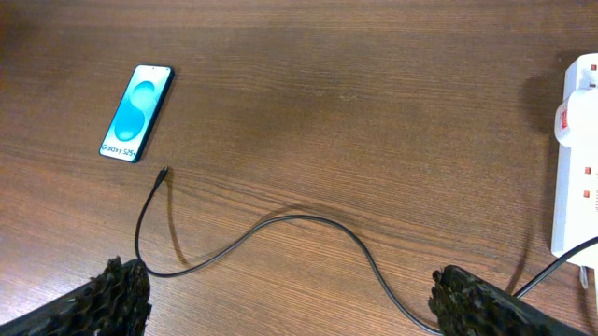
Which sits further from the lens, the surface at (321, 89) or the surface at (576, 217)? the surface at (321, 89)
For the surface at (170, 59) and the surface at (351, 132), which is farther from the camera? the surface at (170, 59)
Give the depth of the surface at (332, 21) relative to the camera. 16.9 inches
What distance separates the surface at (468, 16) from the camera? 14.9 inches
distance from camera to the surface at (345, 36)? 16.4 inches
